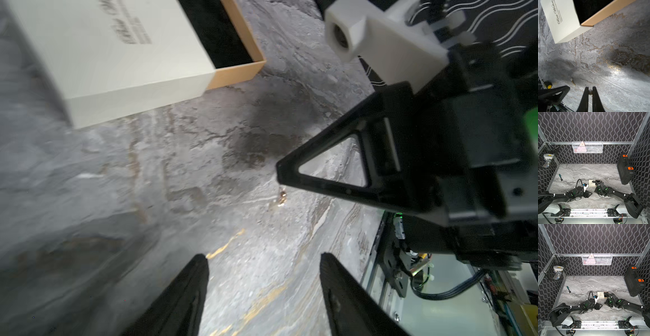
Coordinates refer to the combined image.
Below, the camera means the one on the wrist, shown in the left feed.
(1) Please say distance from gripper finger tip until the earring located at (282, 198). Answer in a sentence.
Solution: Measured at the fingertips, my distance to the earring located at (282, 198) is 4.2 inches.
